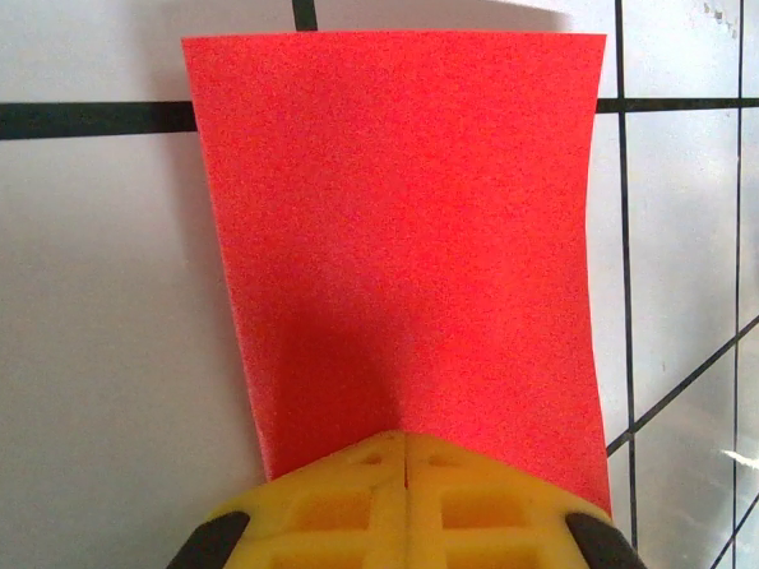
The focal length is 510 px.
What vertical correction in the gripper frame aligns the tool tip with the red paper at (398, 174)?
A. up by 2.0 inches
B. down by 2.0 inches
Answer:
A. up by 2.0 inches
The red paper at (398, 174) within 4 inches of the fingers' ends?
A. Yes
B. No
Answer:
A. Yes
